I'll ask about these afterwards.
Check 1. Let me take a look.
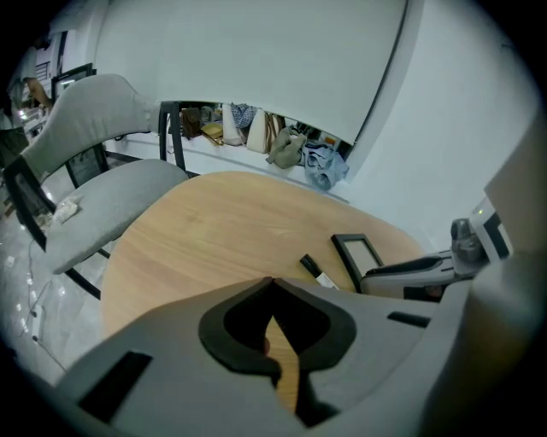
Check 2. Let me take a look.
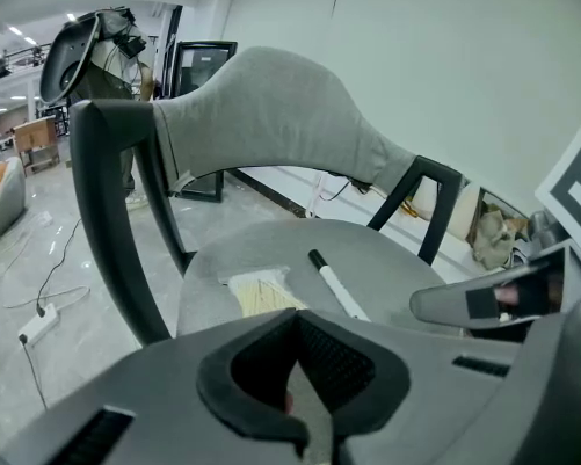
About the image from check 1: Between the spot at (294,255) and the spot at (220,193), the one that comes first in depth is the spot at (294,255).
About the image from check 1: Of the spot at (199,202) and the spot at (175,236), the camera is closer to the spot at (175,236).
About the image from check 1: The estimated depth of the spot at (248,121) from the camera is 637 mm.
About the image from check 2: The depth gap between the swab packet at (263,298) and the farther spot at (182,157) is 32 mm.
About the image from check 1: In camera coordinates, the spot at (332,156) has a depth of 802 mm.
